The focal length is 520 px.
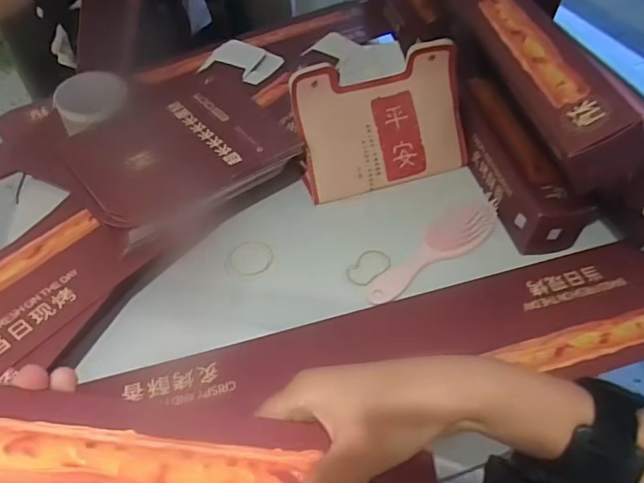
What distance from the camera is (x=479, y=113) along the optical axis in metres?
0.625

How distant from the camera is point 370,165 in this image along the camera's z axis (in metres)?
0.596

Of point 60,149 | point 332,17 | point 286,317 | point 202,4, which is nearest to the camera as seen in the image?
point 286,317

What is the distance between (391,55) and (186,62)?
36.1 cm

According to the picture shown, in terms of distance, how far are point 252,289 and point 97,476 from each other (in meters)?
0.302

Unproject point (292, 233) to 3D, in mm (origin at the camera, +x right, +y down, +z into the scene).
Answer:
(-32, -8, 560)

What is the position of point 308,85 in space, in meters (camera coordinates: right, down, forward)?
(-0.014, -0.170, 0.565)

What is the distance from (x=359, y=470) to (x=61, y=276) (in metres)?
0.347

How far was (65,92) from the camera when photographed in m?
0.643

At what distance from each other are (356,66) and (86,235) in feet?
1.103

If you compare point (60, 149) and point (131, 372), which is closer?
point (131, 372)

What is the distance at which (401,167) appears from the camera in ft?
1.981

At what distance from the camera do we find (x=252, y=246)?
55.0 centimetres

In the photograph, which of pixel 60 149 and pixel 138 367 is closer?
pixel 138 367

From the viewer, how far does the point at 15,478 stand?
0.665 feet

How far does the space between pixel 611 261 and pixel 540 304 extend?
108mm

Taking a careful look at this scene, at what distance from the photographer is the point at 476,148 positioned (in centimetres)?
60.8

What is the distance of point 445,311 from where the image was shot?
1.596 ft

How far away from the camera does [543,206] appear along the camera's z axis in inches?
19.89

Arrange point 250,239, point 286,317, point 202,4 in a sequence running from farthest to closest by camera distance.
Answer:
1. point 202,4
2. point 250,239
3. point 286,317

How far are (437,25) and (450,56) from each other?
17.1 centimetres

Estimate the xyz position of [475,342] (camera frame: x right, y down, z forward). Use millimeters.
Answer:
(137, 90, 463)

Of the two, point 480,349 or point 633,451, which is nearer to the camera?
point 633,451
